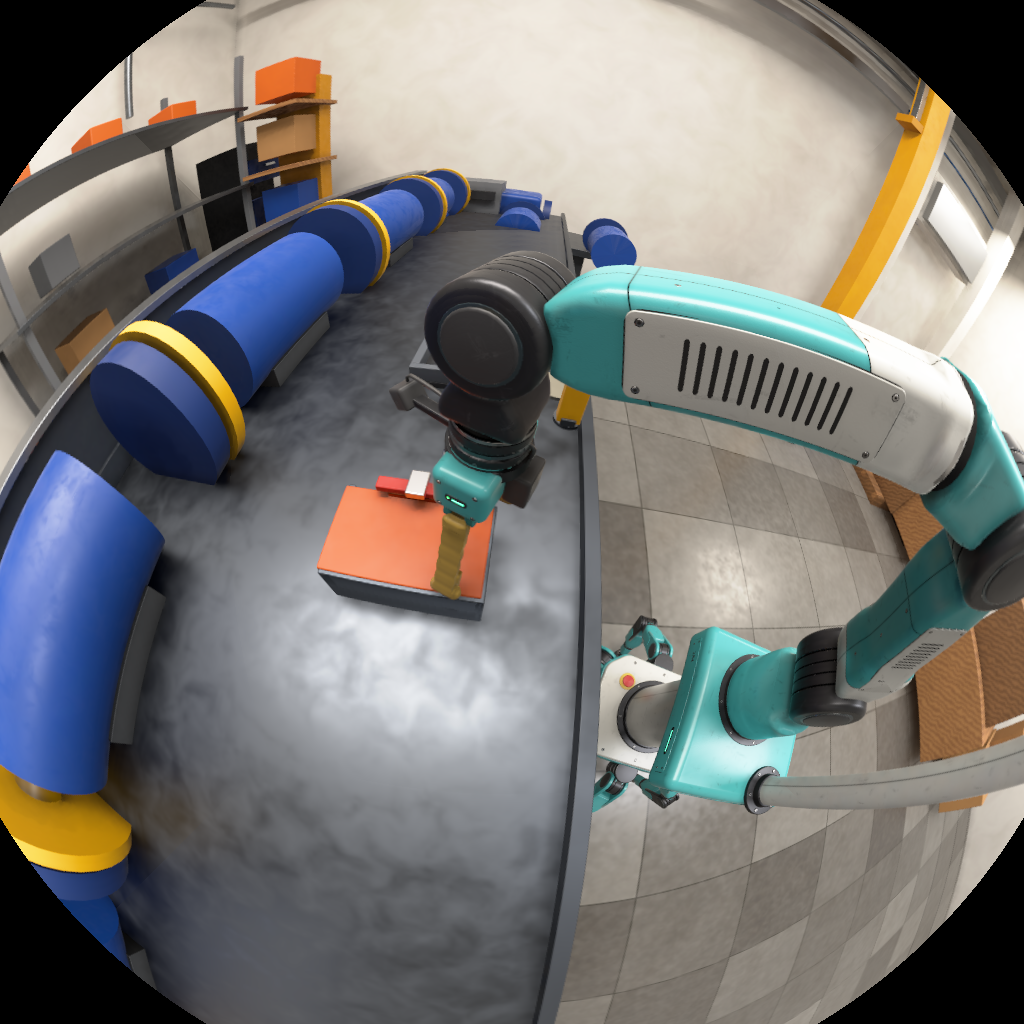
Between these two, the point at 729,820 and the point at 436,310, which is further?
the point at 729,820

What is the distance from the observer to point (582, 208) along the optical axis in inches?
85.36

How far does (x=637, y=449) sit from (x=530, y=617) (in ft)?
5.566

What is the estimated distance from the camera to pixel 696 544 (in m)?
1.642

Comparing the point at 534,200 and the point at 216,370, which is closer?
the point at 216,370

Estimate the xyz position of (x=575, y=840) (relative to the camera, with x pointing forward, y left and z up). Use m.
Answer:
(0.286, -0.073, -0.377)

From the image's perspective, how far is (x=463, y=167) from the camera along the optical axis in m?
1.918

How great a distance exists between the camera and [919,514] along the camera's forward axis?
1674mm

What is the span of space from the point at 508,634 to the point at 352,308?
0.952 meters

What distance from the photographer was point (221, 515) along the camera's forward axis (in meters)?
0.467

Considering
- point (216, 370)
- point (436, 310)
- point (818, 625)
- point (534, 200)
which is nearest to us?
point (436, 310)

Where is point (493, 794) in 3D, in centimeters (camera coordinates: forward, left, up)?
(33.4, 2.2, -33.5)

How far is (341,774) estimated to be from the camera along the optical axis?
31.7cm

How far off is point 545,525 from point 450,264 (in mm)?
1101

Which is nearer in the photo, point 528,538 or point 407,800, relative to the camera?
point 407,800

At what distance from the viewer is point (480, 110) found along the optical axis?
147.1 cm

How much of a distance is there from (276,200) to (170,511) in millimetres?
2369

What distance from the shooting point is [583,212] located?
7.212ft

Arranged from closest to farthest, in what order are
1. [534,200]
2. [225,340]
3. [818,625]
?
[225,340] → [818,625] → [534,200]

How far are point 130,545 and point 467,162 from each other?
324.8 centimetres

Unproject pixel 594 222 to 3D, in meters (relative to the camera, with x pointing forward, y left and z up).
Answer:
(1.708, -0.519, 1.822)

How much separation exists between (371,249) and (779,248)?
3493 mm

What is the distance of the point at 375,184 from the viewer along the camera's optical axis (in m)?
1.153
